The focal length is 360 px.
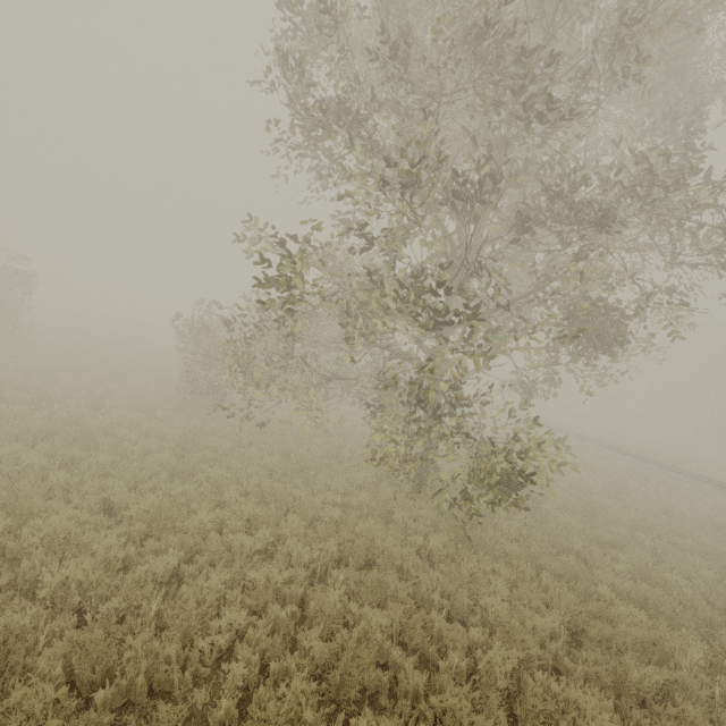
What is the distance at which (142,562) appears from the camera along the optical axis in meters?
5.47

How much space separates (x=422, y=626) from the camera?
19.8 feet

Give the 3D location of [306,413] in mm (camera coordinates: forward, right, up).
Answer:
(8266, -1279, -1149)

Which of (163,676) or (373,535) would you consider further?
(373,535)

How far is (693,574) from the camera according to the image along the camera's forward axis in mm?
9555

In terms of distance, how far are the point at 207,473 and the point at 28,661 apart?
16.0 feet

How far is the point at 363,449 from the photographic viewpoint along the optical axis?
13344 mm

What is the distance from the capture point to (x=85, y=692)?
3967mm

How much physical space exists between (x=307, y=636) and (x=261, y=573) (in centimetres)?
120

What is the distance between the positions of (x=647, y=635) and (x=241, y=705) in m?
6.52

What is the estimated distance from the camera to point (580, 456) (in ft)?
69.6

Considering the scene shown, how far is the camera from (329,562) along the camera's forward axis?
684 centimetres

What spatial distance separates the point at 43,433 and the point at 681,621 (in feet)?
50.8

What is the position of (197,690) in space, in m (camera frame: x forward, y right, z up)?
(4.11, -1.87, -3.70)

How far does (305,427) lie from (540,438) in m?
4.59

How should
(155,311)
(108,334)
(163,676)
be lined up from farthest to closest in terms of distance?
(155,311) > (108,334) > (163,676)

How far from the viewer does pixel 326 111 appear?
5754 millimetres

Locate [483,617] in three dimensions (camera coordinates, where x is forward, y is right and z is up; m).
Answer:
(6.29, 2.09, -4.41)

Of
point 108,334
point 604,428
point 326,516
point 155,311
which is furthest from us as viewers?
point 155,311

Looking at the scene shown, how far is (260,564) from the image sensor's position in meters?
6.60

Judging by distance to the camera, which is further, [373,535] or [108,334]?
[108,334]

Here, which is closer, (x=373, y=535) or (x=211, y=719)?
(x=211, y=719)
